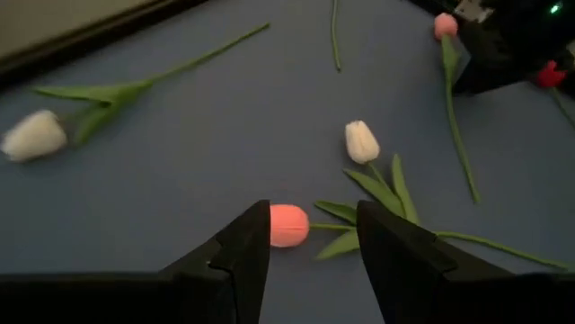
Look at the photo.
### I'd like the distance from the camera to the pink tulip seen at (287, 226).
Around 0.237 metres.

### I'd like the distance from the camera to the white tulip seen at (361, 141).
Around 0.300 metres.

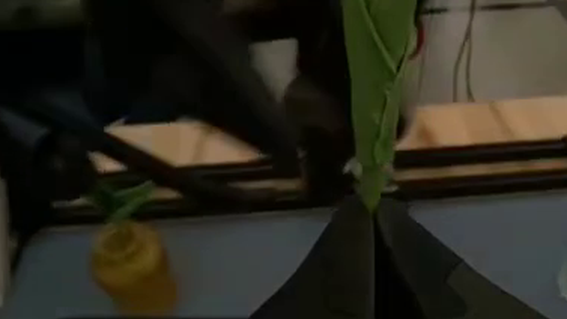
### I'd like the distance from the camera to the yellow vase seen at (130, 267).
Around 0.481 metres.

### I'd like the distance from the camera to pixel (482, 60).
Around 2.172 metres.

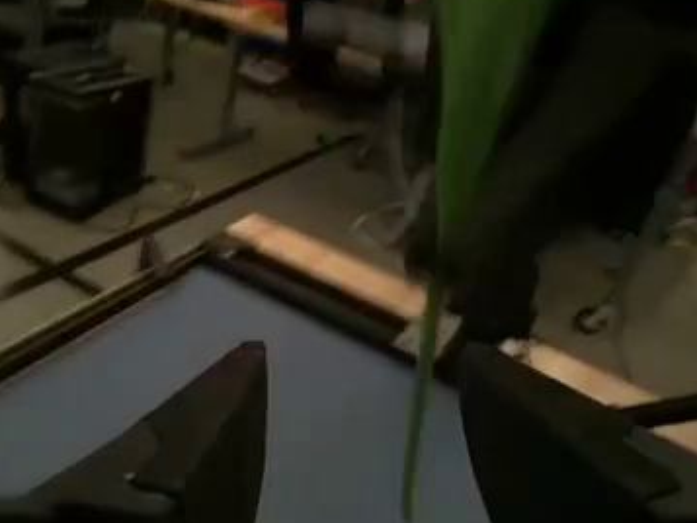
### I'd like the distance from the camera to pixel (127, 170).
Around 2.696 metres.

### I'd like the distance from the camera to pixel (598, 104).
Around 0.150 metres.

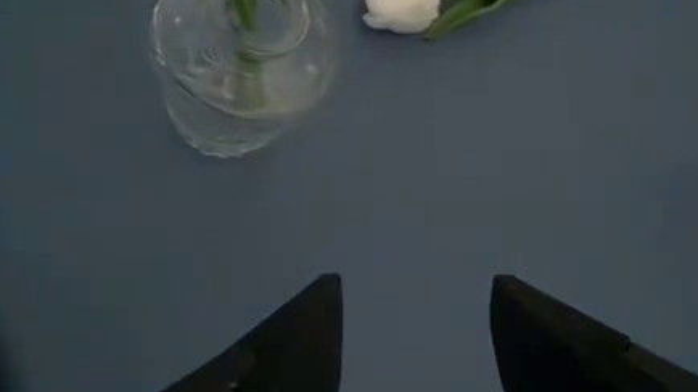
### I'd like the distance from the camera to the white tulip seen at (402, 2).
Around 0.289 metres.

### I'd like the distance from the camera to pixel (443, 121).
Around 0.308 metres.

